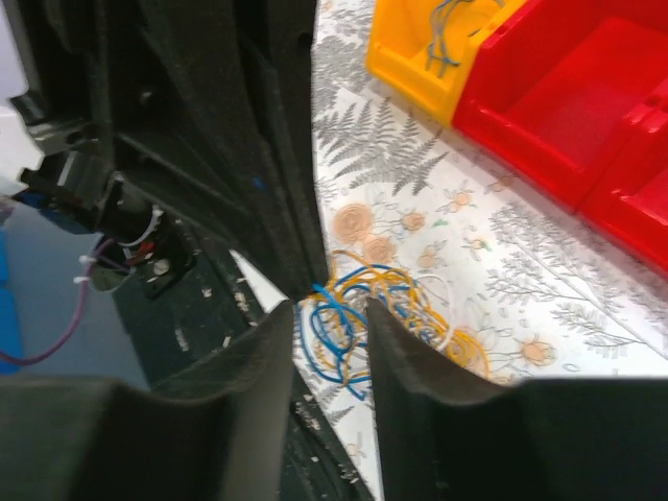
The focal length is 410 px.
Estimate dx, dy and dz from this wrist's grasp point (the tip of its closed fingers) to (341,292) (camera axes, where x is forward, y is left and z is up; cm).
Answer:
(20.2, -0.8, -1.3)

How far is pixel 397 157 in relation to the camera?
383mm

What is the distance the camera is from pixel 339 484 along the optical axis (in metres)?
0.305

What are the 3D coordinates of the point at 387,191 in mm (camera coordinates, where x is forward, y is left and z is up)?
(373, -48, 58)

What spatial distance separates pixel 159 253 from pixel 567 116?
0.424 meters

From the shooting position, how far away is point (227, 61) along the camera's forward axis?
96mm

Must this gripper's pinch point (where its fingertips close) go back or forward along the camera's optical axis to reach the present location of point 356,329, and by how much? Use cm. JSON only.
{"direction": "forward", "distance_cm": 18.5}

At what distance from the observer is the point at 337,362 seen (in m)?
0.332

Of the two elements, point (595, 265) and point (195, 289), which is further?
point (195, 289)

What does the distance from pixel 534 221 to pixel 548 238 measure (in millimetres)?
17

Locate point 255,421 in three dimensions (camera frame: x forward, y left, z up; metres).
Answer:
(0.067, 0.013, -0.027)

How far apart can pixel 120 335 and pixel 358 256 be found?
285 millimetres

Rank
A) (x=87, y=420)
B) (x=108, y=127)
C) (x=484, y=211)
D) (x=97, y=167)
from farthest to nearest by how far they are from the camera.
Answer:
(x=97, y=167) > (x=484, y=211) > (x=108, y=127) > (x=87, y=420)

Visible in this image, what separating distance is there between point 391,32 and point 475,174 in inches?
6.26

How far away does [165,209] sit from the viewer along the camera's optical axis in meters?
0.143

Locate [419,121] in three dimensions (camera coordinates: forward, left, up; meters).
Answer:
(0.386, -0.080, 0.126)

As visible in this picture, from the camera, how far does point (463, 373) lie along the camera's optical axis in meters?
0.081

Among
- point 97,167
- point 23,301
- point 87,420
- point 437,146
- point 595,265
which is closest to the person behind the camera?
point 87,420

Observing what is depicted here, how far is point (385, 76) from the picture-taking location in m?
0.380

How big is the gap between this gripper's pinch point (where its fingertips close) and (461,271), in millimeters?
198

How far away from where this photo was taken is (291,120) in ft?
0.381

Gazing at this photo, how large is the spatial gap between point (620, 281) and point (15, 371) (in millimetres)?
605

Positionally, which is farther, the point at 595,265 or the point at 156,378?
the point at 156,378

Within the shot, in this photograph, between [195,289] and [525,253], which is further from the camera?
[195,289]

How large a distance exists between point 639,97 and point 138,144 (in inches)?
14.03

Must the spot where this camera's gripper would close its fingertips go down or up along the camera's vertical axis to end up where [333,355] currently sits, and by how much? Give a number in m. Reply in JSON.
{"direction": "down", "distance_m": 0.063}

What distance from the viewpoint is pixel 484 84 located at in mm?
311
